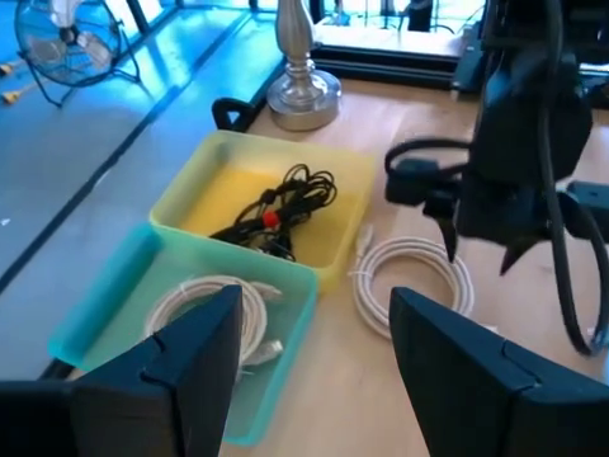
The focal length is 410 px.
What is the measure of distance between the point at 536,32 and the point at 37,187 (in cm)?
227.1

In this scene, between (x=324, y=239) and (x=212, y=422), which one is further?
(x=324, y=239)

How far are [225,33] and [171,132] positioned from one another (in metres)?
1.052

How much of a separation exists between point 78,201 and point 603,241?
2038mm

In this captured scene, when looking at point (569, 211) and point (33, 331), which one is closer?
point (569, 211)

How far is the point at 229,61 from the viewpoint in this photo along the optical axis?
8.416 ft

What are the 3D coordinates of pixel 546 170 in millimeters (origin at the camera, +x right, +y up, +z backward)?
(149, 36, -264)

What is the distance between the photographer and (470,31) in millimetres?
776

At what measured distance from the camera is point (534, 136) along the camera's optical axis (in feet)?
0.868

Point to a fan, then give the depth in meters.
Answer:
(67,28), 2.312 meters

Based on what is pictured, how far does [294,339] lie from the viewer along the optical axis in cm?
43.3

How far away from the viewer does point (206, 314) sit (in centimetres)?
8.4

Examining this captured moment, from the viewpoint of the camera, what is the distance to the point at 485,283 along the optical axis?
0.485 meters

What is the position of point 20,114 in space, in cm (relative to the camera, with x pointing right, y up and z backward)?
(-176.6, 70.8, -242.5)

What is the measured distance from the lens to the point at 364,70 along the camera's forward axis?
2.468ft

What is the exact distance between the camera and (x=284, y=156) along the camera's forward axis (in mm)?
603

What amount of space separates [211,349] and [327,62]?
78.7cm

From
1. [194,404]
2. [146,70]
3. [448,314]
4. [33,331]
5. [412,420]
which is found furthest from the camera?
[146,70]
